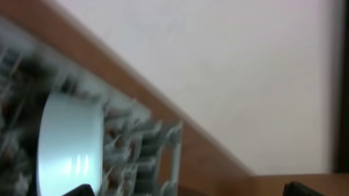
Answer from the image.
**Question:** sideways offset the blue bowl at x=68, y=154 vs gripper
1. left 10.6 centimetres
2. right 10.6 centimetres
**Answer:** 1

**Question:** Along the gripper's forward direction, how far do the fingertips have left to the blue bowl at x=68, y=154?
1. 2.0 centimetres
2. 4.1 centimetres
3. 8.5 centimetres
**Answer:** 3

